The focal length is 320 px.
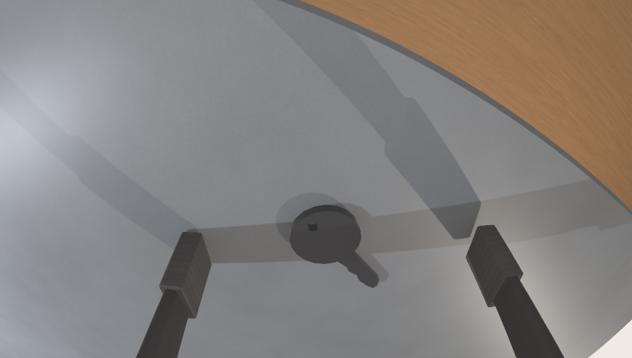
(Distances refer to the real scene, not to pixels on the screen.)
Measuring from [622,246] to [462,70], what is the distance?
100.6cm

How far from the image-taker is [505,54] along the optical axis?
96.2cm

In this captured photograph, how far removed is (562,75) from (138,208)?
1471mm

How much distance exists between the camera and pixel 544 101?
105.7cm

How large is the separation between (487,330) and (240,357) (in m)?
0.155

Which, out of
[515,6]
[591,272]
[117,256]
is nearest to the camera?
[117,256]

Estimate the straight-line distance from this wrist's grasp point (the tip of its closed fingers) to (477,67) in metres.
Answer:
1.128

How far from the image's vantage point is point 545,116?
109.7cm

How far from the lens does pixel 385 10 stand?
2.920 feet

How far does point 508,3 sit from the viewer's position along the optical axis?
2.819 ft

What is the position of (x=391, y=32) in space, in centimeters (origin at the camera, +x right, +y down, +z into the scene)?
(24.3, -47.0, 92.9)

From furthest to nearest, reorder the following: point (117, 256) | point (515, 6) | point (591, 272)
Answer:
1. point (515, 6)
2. point (591, 272)
3. point (117, 256)

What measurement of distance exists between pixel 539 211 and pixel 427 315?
78mm

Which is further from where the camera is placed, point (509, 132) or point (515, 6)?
point (515, 6)

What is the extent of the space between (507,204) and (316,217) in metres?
0.077

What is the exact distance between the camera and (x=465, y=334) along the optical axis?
0.168 meters

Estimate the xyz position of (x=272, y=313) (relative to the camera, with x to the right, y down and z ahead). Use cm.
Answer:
(-2.0, 6.4, 14.1)

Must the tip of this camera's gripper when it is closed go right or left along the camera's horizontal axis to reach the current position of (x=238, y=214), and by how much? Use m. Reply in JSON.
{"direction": "left", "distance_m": 0.037}

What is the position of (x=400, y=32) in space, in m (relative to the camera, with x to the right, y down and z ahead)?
(0.271, -0.470, 0.931)

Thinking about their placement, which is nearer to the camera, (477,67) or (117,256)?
(117,256)

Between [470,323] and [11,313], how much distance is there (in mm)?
341

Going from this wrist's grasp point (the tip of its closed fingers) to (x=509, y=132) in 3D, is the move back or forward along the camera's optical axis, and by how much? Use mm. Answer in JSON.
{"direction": "back", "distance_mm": 20}

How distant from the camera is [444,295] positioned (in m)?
0.141

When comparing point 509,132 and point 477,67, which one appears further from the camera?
point 477,67

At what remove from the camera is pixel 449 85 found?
87 mm

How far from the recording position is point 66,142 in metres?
0.089

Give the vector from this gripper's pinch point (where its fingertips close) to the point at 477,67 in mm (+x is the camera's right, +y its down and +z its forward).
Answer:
(569, -427, 874)
